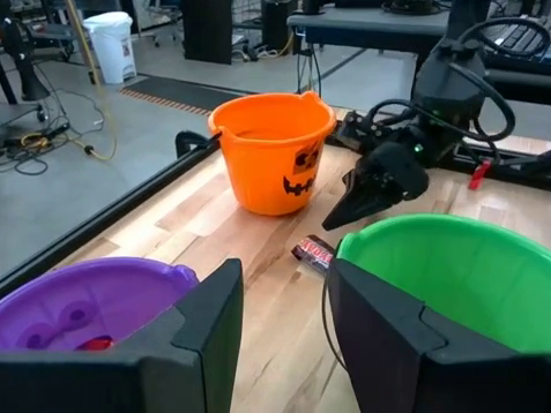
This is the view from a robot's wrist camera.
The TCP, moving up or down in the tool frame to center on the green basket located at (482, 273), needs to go 4.1 inches down.
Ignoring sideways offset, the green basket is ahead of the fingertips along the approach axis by 7.1 inches.
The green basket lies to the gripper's right.
